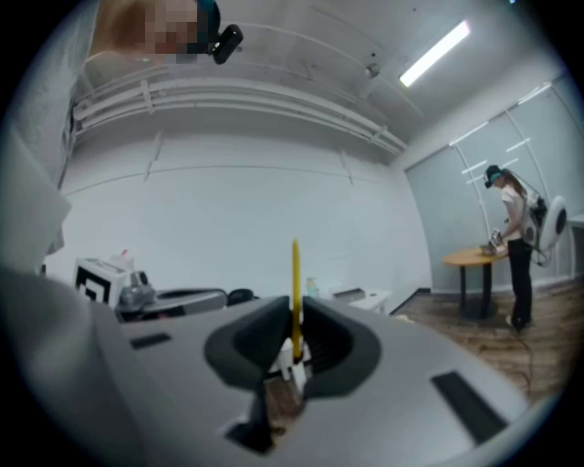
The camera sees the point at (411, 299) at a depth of 1785 mm.
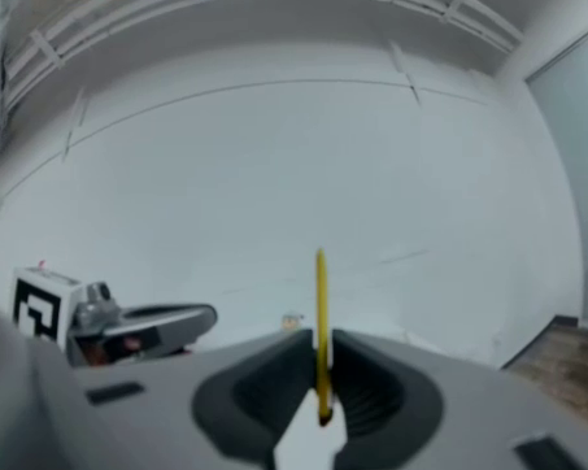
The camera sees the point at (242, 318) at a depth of 835 mm.
